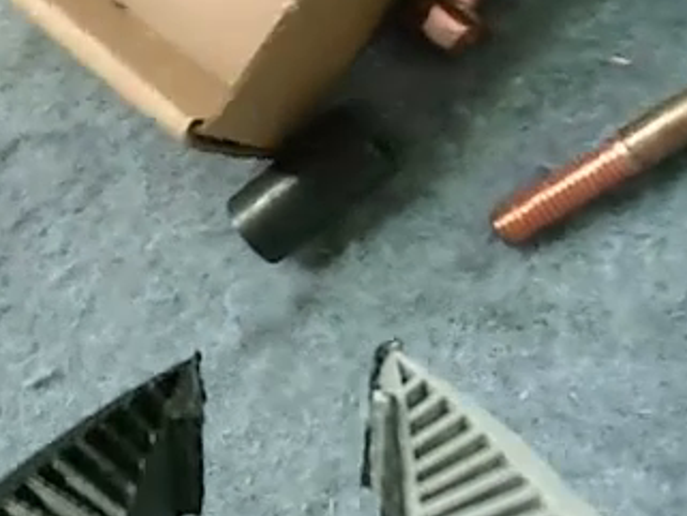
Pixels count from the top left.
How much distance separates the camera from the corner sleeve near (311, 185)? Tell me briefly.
Relative to the camera, the corner sleeve near (311, 185) sits at a depth of 20.0 cm.

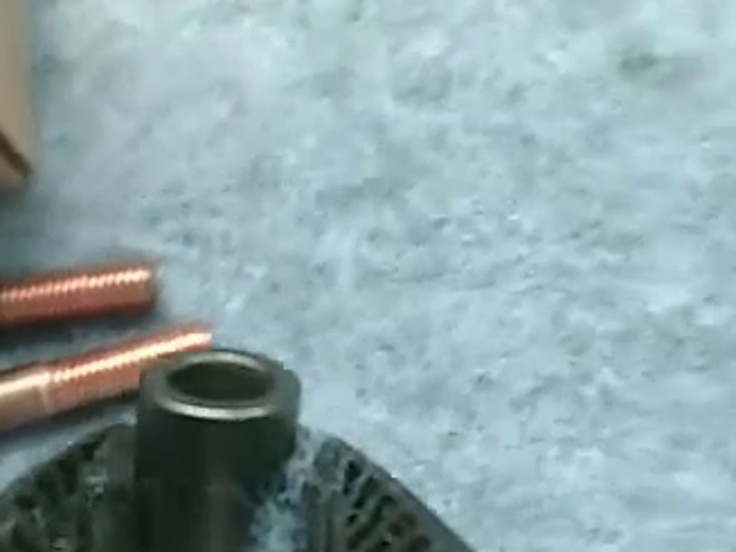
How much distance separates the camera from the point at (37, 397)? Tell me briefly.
Relative to the camera, the point at (37, 397) sits at a depth of 16.5 cm.

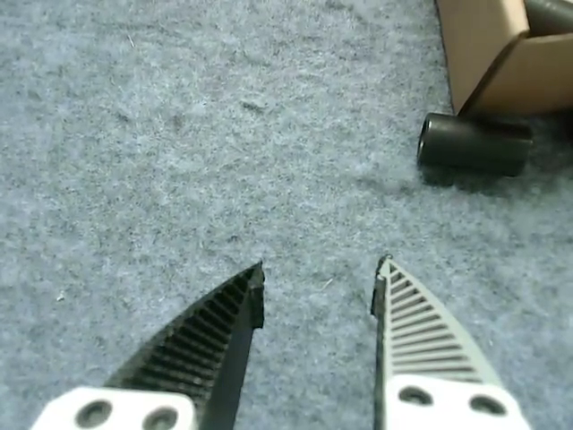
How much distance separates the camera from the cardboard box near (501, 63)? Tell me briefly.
Relative to the camera, the cardboard box near (501, 63) sits at a depth of 11.7 cm.

